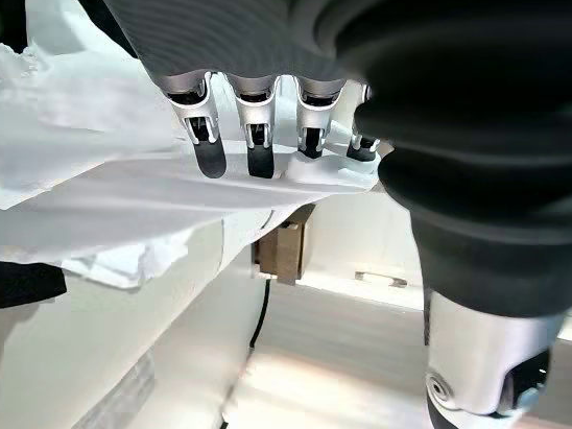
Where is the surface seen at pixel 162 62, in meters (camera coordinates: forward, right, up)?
(0.090, -0.033, 0.040)

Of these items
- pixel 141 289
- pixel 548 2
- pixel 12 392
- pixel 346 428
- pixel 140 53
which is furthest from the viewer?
pixel 346 428

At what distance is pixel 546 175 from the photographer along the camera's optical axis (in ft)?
0.183

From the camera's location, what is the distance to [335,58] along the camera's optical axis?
0.239ft

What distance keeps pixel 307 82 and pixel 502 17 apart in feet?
0.287

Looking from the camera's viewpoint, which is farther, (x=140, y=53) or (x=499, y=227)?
(x=140, y=53)

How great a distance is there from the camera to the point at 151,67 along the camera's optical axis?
0.095 meters

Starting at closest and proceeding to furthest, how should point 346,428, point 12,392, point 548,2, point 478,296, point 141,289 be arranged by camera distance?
point 548,2, point 478,296, point 12,392, point 141,289, point 346,428

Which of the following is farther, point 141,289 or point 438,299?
point 141,289

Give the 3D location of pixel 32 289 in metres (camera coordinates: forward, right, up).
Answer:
(0.312, -0.249, -0.074)

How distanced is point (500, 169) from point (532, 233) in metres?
0.012

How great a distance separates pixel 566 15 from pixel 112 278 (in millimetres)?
452

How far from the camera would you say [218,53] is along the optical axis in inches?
3.29

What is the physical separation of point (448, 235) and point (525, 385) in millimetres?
43

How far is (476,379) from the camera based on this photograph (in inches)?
3.11

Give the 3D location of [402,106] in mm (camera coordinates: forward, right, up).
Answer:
(63, 21, 20)

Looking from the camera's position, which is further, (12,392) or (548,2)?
(12,392)

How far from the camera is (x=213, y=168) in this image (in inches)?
6.24

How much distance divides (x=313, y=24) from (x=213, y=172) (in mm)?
104

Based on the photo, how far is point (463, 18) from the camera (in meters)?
0.050

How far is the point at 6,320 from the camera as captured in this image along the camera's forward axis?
0.300 meters

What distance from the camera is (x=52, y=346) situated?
346 millimetres

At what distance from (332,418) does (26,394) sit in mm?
1905
